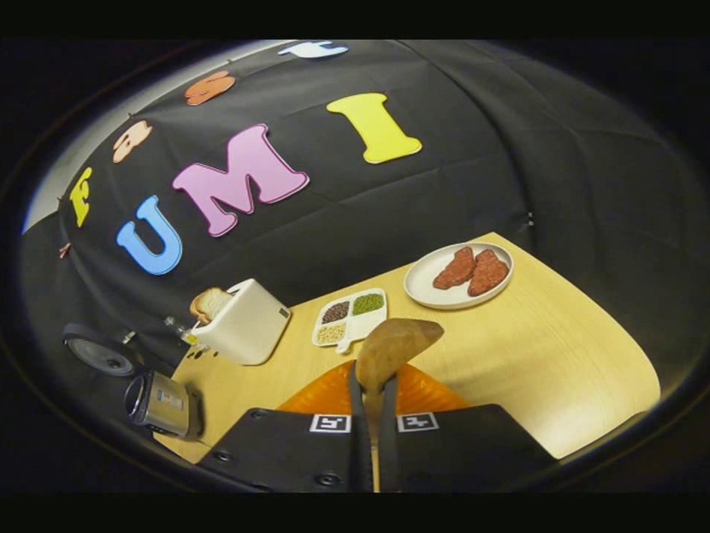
> What's the extra depth of the point at x=206, y=243 beyond the point at x=476, y=331?
about 33.5 cm
> which of the point at x=442, y=176 and the point at x=239, y=326 does the camera see from farther away
the point at x=442, y=176
> I need the depth offset of the point at x=214, y=263 relative to the point at x=317, y=173, please.
about 12.1 cm
> How far does the camera sit from the point at x=286, y=343?
about 44.0 cm
> How much is the distance from the point at x=476, y=331 to the point at x=286, y=343?
about 37.4 cm
> Checking: how far is the point at x=442, y=176 from the point at x=214, y=263?
about 73.5 cm
> Give an estimate of the distance between the point at x=317, y=173 and the point at x=239, y=326.
about 42.8 cm
